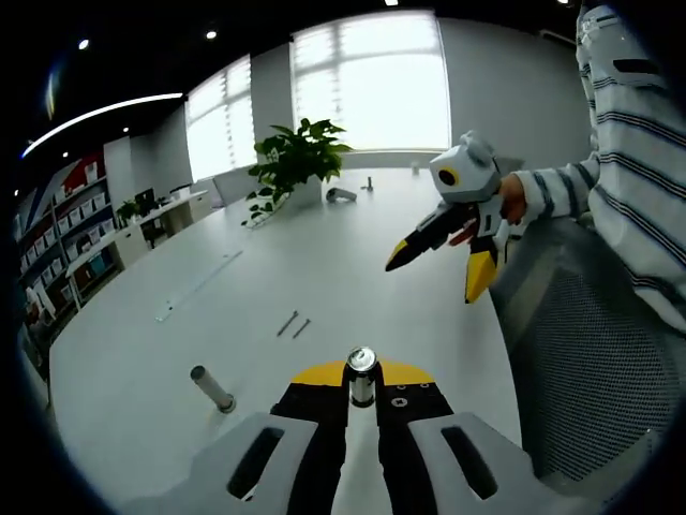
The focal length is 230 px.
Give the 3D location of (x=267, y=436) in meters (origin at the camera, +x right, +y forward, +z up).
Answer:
(-0.028, 0.049, -0.053)

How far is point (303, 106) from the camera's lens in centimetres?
219.1

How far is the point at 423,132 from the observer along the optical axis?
206.0 cm

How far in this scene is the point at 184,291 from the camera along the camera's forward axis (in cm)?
40.1

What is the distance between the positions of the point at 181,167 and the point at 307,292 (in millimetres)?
4688

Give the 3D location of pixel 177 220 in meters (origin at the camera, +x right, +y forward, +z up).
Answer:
(-2.703, 2.545, 0.624)

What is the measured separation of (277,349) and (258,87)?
3222 mm

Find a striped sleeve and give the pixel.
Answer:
[560, 191]

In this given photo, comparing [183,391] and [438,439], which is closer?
[438,439]

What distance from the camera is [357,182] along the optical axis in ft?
4.118

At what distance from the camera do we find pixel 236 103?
7.686 ft

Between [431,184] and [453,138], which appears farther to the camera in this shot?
[453,138]

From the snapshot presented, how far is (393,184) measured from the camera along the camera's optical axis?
3.887 feet

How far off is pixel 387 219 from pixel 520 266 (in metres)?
0.441

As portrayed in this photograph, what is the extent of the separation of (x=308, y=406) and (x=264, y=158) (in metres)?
3.109

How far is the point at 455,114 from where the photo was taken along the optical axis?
5.926 feet

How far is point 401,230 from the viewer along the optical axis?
0.588 metres

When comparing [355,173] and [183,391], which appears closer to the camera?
[183,391]
